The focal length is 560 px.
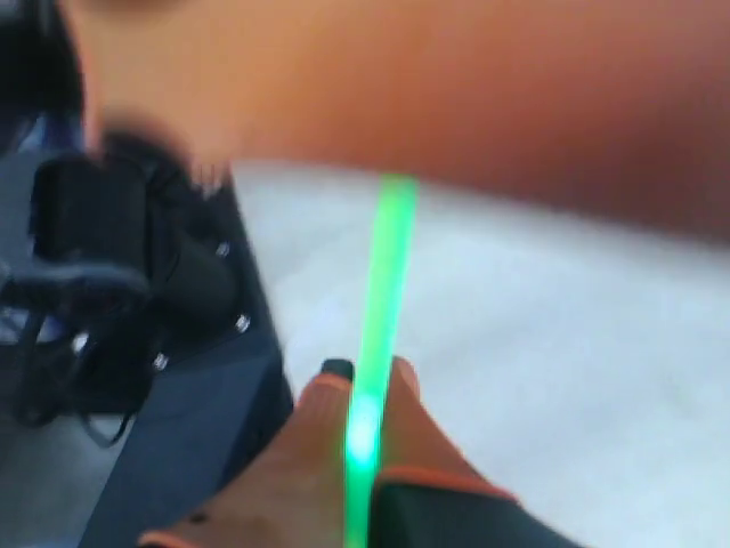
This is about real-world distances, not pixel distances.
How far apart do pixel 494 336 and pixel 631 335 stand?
0.281 feet

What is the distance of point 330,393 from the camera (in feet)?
0.317

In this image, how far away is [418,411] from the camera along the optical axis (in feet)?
0.302

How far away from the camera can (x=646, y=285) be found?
376 millimetres

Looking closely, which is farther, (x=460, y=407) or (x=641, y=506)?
(x=460, y=407)

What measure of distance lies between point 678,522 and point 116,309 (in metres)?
0.343

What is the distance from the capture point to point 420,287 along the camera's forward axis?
42.7 centimetres

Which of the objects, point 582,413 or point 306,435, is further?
point 582,413

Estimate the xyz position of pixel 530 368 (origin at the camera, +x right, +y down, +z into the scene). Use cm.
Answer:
(11.1, 7.8, 37.4)

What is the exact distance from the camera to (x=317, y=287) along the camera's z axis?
456 mm

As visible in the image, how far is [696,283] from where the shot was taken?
36.8 centimetres

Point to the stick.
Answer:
[382,275]

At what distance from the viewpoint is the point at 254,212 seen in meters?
0.514

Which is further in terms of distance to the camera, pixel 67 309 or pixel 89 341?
pixel 89 341

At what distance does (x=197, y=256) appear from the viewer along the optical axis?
401 millimetres

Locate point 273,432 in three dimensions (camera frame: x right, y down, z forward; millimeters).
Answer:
(-70, 141, 439)

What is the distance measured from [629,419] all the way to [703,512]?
0.192 ft

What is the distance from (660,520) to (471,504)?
12.35 inches
